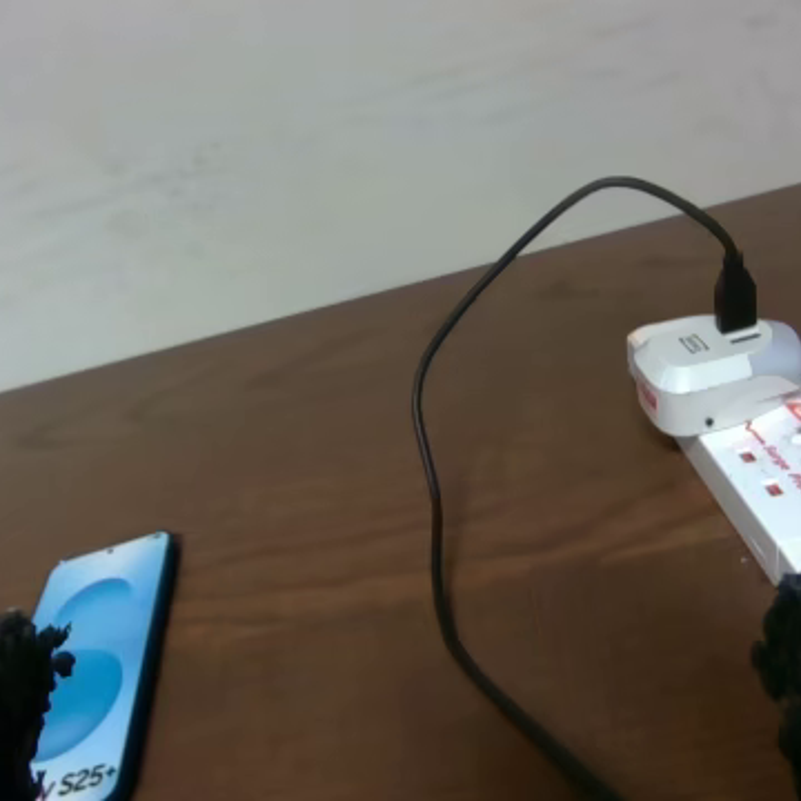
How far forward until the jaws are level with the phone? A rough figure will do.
23 cm
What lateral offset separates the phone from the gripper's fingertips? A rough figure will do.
left by 15 cm
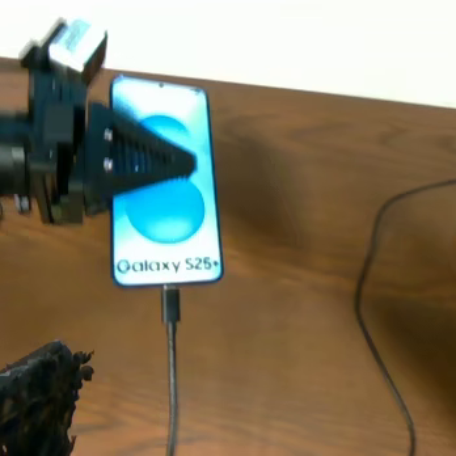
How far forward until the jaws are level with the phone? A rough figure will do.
20 cm
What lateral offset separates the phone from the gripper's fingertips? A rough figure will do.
left by 8 cm
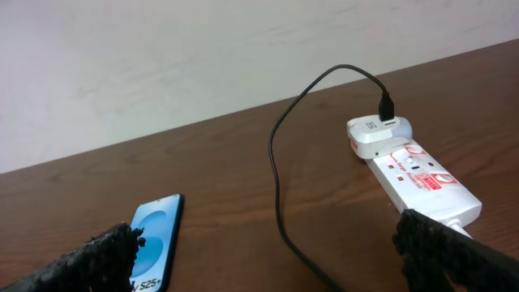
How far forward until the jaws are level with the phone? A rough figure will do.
23 cm
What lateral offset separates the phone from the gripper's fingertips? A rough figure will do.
left by 14 cm
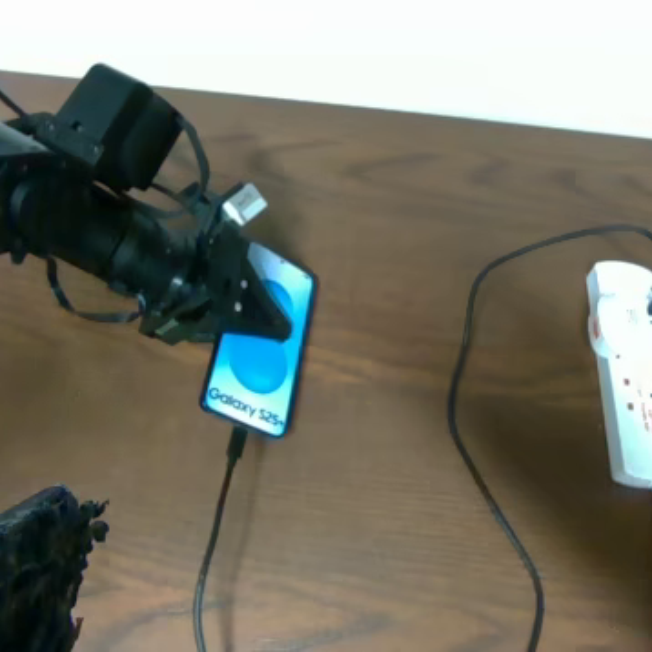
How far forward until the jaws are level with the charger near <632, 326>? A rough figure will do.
37 cm
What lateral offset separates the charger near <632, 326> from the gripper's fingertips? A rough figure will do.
right by 22 cm
